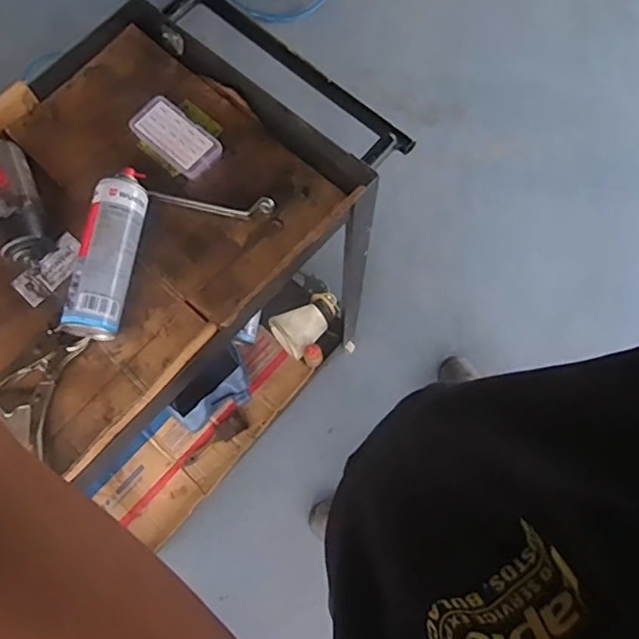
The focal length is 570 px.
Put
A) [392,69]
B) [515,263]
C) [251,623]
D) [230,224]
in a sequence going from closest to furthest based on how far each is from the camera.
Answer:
[230,224], [251,623], [515,263], [392,69]

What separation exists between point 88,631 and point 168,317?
603 mm

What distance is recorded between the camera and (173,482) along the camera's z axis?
139.9 centimetres

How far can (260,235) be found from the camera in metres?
0.757

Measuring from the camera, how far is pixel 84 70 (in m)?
0.844

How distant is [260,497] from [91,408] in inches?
31.52

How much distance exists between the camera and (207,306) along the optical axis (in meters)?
0.731

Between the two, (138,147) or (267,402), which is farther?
(267,402)

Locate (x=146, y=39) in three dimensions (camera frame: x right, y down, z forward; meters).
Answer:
(-0.260, -0.420, 0.854)

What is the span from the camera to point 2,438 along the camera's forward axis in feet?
0.557

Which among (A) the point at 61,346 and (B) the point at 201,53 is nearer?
(A) the point at 61,346

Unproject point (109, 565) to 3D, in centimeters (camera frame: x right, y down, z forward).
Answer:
(-6.1, 7.1, 16.4)

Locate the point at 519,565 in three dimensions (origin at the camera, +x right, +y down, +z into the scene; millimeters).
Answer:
(89, 109, 251)

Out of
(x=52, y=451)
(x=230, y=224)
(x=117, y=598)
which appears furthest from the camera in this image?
(x=230, y=224)

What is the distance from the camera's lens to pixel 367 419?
1.548 metres

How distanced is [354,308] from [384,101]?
0.772m

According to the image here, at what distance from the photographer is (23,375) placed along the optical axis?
70.0cm

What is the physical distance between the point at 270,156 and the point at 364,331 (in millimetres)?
874

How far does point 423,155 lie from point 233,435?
3.046ft

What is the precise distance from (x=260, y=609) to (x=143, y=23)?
125.1 cm

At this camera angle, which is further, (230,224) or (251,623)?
(251,623)

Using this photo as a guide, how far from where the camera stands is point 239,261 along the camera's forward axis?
74.7 centimetres

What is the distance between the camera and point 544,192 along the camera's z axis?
59.91 inches
